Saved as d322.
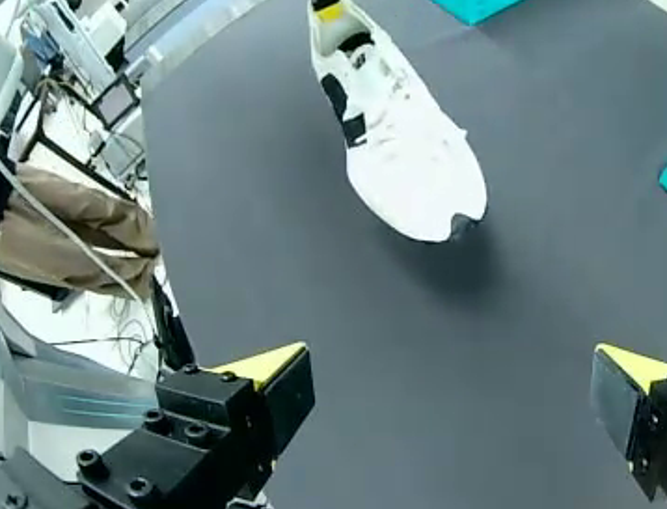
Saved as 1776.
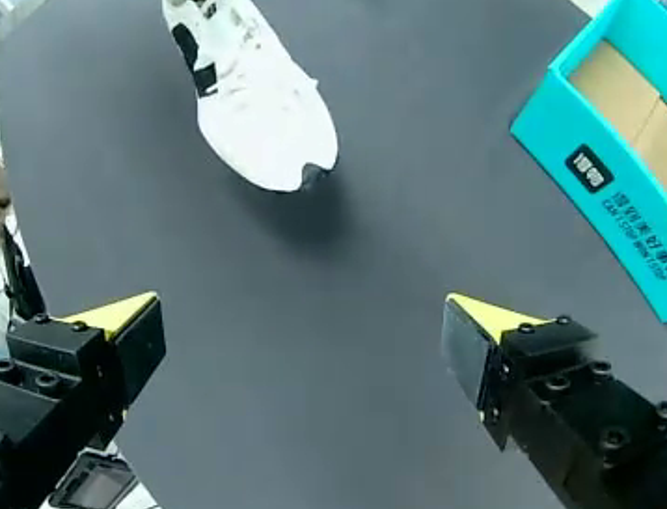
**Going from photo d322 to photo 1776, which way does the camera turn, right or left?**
right

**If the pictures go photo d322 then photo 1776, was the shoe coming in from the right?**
yes

